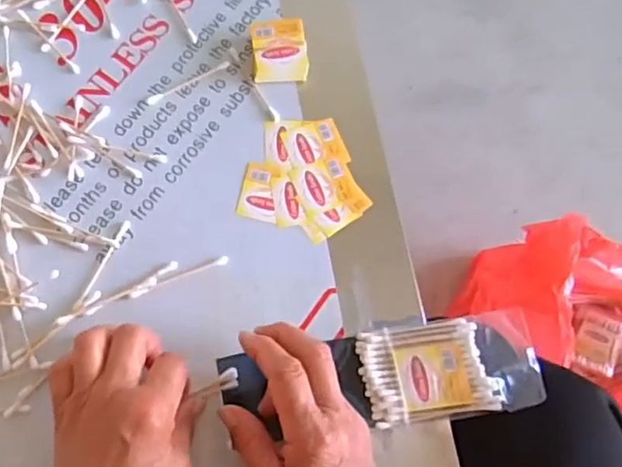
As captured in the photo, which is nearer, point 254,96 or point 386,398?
point 386,398

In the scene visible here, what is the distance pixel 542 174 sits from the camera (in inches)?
39.13

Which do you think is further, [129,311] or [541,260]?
[541,260]

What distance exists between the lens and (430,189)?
3.167ft

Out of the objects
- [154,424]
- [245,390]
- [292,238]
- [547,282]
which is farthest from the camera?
[547,282]

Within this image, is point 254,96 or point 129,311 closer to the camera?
point 129,311

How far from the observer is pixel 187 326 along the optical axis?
0.406 metres

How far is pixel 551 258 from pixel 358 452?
1.402 feet

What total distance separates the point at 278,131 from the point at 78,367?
22.9cm

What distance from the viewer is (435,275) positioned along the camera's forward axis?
0.929 meters

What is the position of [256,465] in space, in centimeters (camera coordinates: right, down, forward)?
(-3.4, 13.6, 34.6)

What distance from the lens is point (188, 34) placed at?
0.472 meters

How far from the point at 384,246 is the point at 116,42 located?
0.266 meters

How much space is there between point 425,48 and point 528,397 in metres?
0.734

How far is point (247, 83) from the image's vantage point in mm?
467

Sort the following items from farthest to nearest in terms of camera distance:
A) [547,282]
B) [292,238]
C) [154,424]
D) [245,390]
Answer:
[547,282], [292,238], [245,390], [154,424]

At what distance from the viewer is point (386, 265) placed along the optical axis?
434 mm

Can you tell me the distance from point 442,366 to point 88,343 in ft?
0.749

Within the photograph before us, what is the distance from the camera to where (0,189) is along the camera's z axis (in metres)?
0.406

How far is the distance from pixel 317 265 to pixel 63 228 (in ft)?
0.610

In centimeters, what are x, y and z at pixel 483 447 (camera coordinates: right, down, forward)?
(10.7, 13.7, 40.2)

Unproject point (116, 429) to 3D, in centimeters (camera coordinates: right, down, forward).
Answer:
(-10.7, 10.7, 31.1)

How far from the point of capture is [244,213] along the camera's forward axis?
0.436m
